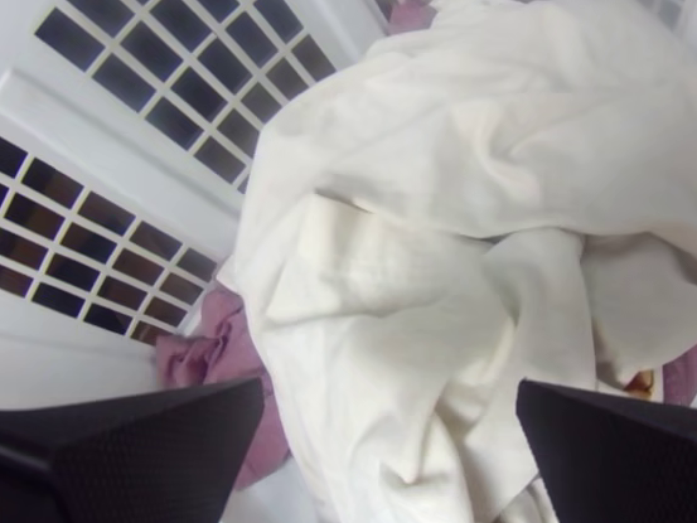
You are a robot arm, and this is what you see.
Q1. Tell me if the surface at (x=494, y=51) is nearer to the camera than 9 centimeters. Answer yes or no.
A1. no

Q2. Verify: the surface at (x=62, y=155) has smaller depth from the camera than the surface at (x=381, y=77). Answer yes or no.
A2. yes

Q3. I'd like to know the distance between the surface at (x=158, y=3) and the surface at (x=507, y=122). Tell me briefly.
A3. Close to 18.1 centimeters.

